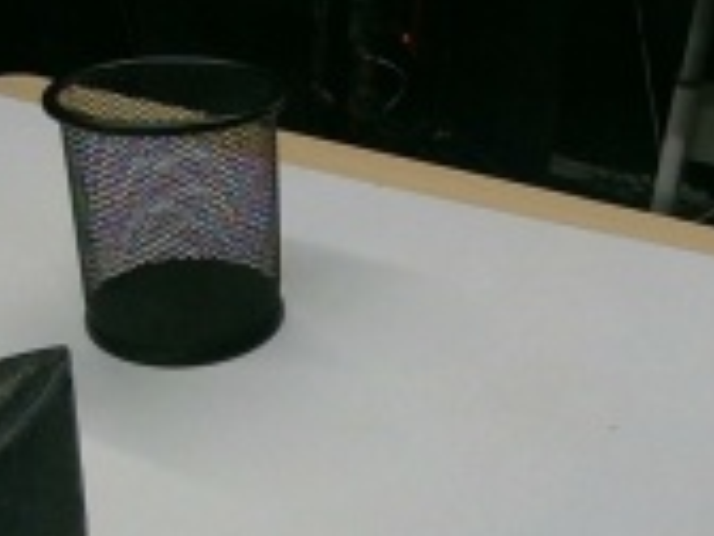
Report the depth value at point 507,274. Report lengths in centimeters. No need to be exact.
Around 43 cm
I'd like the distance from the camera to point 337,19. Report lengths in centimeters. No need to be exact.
Around 190 cm
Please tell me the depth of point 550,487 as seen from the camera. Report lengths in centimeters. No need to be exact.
Around 30 cm
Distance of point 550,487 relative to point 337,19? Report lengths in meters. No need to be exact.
Around 1.70 m
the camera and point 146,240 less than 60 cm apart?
Yep
